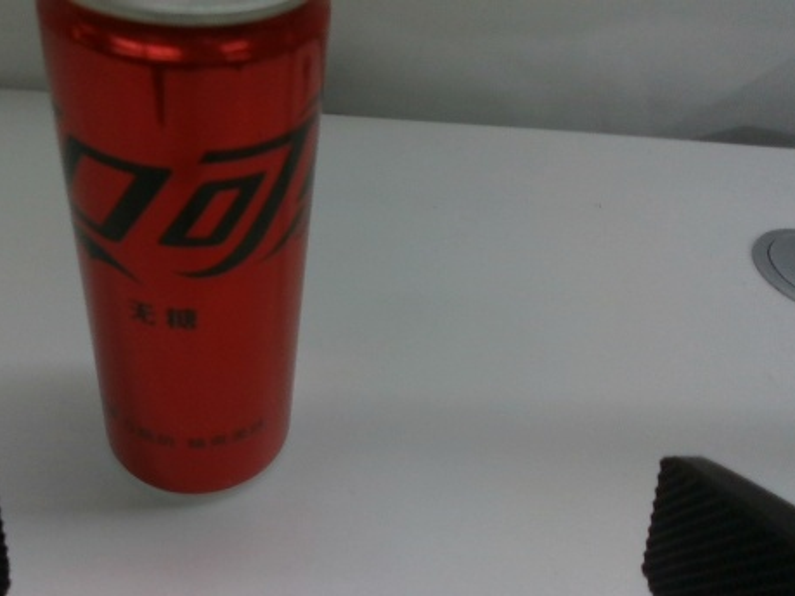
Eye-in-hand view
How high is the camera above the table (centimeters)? 19.9
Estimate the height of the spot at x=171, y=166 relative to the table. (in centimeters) 11.6
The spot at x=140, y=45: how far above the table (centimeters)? 13.8
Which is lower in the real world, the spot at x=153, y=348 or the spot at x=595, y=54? spot at x=595, y=54
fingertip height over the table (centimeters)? 9.4
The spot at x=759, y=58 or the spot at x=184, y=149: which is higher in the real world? spot at x=184, y=149
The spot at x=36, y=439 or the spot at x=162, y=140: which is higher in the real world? spot at x=162, y=140
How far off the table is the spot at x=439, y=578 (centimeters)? 0.0
